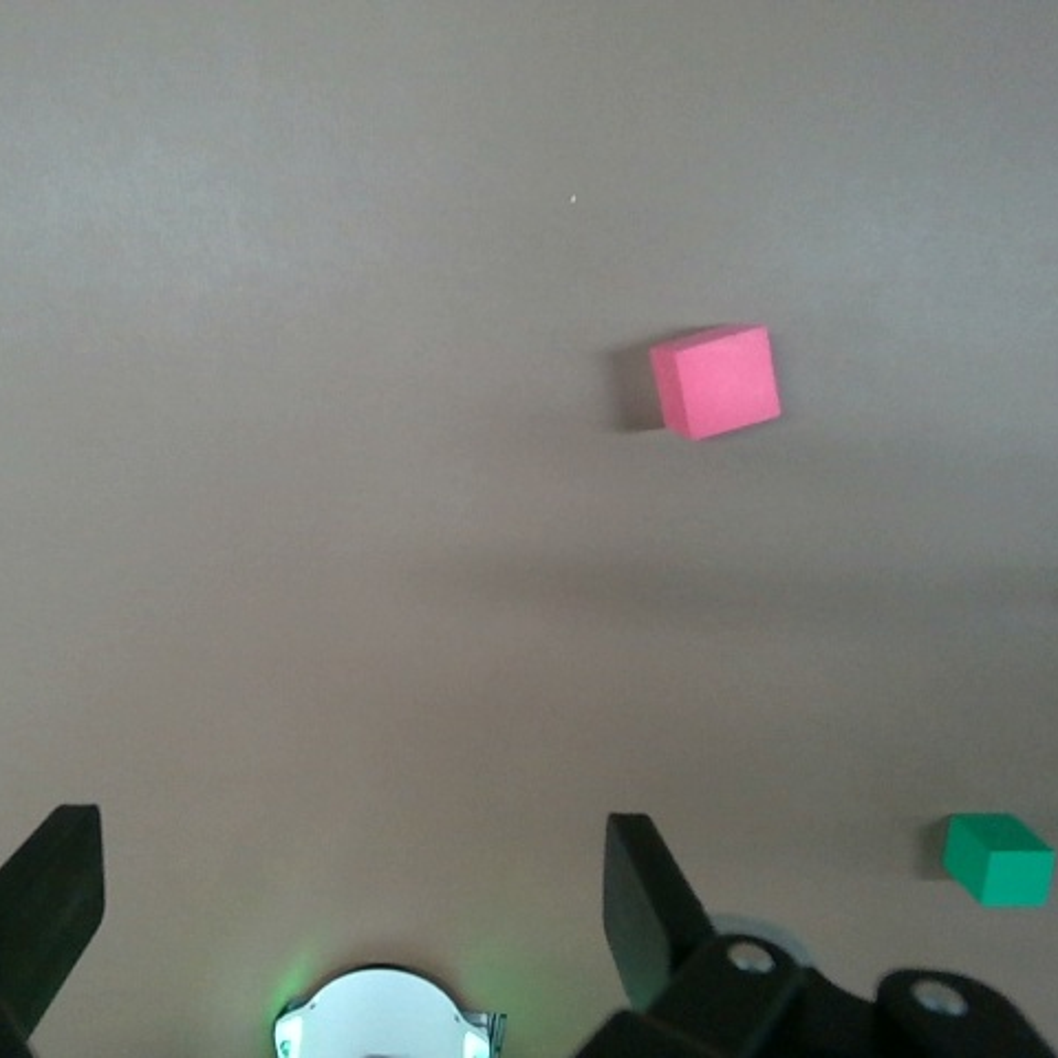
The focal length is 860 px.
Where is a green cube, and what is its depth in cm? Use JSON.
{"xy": [997, 858], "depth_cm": 64.6}
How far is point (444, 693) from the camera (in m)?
0.672
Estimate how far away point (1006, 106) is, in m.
0.556
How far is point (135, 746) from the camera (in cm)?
68.9
